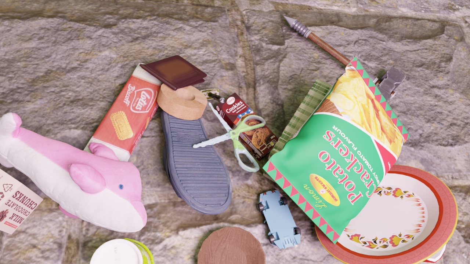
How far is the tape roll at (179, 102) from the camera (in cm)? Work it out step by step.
Edge pixels: (157, 102), (207, 102)
Actual size ≈ 9.8 cm
Size in the image = 207 − 157 = 50 px
Focal length ≈ 340 px
Depth = focal length × actual size ÷ size in the image = 340 × 9.8 ÷ 50 = 66.6 cm
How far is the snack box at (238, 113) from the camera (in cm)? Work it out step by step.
Edge pixels: (215, 98), (267, 154)
Actual size ≈ 15.7 cm
Size in the image = √((267 − 215)² + (154 − 98)²) = 76 px
Depth = focal length × actual size ÷ size in the image = 340 × 15.7 ÷ 76 = 70.2 cm
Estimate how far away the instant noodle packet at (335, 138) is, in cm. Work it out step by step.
Edge pixels: (385, 98), (297, 205)
Actual size ≈ 23.2 cm
Size in the image = √((385 − 297)² + (205 − 98)²) = 139 px
Depth = focal length × actual size ÷ size in the image = 340 × 23.2 ÷ 139 = 56.7 cm
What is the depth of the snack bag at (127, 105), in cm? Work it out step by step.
Edge pixels: (142, 63), (88, 151)
Actual size ≈ 20.2 cm
Size in the image = √((142 − 88)² + (151 − 63)²) = 103 px
Depth = focal length × actual size ÷ size in the image = 340 × 20.2 ÷ 103 = 66.7 cm
